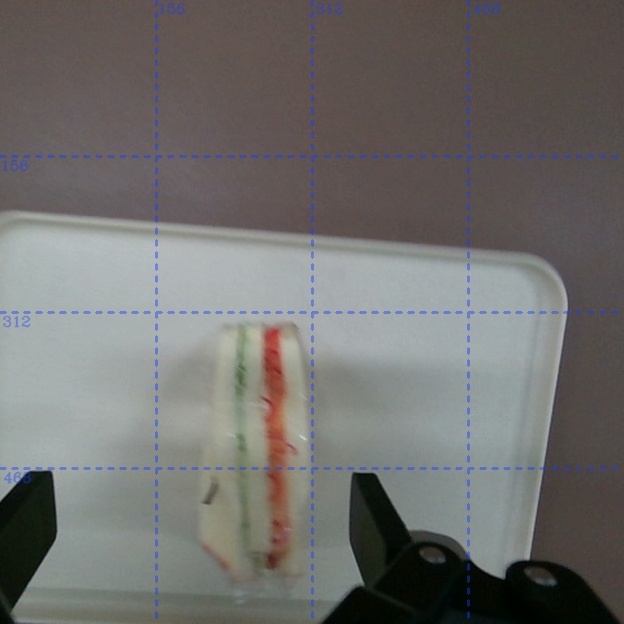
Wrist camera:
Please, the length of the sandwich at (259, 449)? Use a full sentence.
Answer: At its longest, the sandwich at (259, 449) measures roughly 15 cm.
